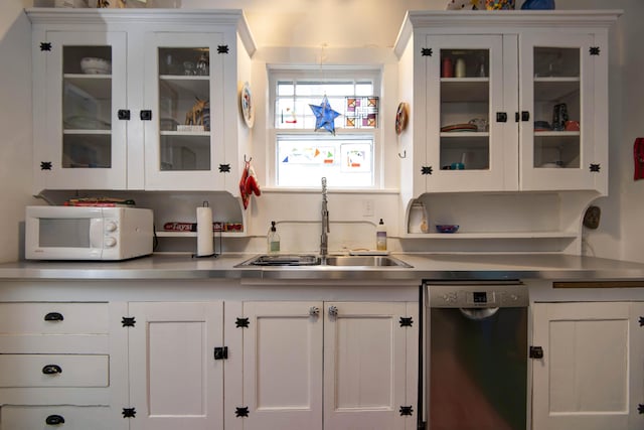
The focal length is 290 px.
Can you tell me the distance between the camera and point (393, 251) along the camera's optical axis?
79.5 inches

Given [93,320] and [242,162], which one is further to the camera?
[242,162]

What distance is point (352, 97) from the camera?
6.84ft

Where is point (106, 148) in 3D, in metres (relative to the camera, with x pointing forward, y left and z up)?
(1.71, 1.26, 0.39)

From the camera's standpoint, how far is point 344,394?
1371 millimetres

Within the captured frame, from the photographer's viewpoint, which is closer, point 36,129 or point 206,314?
point 206,314

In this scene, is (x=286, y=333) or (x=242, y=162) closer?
(x=286, y=333)

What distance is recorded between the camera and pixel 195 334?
1356 mm

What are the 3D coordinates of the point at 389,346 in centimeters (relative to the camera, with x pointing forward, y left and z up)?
(137, -32, -62)

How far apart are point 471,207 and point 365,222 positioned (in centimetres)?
73

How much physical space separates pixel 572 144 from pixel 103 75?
2758mm

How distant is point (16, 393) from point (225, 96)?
5.74 feet

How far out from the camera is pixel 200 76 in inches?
67.2

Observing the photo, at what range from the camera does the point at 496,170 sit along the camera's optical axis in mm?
1683

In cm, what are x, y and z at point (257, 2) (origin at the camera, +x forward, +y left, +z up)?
(203, 45, 147)

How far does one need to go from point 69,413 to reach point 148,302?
62 centimetres

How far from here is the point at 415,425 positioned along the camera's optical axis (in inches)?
54.2

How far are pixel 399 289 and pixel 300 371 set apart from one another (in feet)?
1.97

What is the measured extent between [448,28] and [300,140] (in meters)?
1.10

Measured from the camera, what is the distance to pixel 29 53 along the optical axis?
1.65 m

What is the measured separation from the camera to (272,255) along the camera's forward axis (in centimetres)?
189
